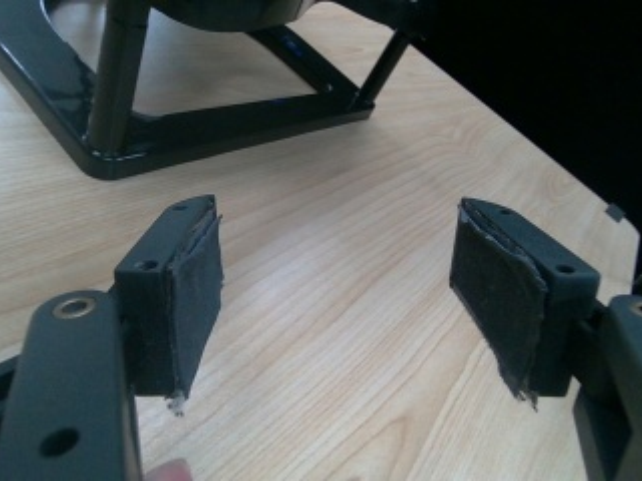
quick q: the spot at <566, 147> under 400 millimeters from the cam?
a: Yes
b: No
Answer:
b
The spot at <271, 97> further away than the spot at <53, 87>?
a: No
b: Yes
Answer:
b
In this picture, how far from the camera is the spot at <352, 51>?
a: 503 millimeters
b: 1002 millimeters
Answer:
a
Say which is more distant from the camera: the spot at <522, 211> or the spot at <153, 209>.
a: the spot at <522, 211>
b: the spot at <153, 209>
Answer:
a
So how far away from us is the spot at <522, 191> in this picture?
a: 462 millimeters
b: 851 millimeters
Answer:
a
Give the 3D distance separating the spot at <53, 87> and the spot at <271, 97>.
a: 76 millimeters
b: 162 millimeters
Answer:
b
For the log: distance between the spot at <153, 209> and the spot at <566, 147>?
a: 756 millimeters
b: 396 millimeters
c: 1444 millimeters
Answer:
a
